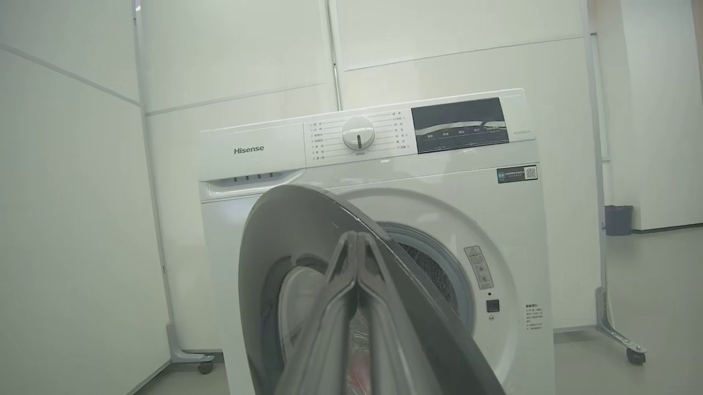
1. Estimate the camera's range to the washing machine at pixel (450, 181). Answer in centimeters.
42.9cm
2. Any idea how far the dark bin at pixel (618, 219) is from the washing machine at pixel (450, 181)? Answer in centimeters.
295.6cm
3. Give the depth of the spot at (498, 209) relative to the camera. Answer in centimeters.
42.6cm
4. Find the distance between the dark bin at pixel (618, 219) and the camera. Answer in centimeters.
234.5cm
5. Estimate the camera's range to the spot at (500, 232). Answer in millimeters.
428mm
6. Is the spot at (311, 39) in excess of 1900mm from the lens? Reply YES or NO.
NO
